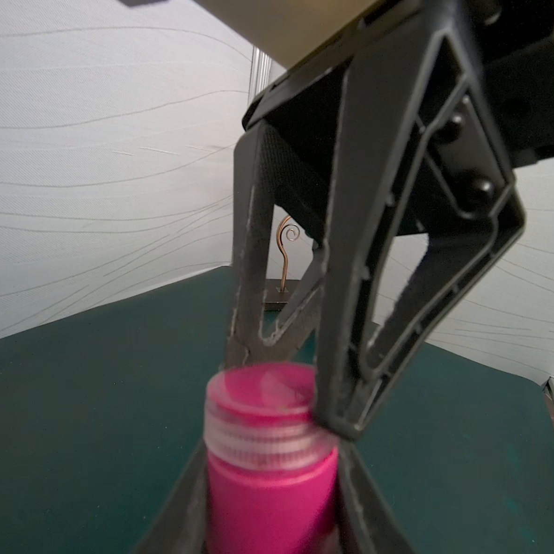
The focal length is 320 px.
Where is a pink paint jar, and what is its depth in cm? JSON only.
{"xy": [271, 501], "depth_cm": 7.0}
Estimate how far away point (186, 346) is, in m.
0.50
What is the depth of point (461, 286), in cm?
9.6
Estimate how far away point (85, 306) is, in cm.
55.1
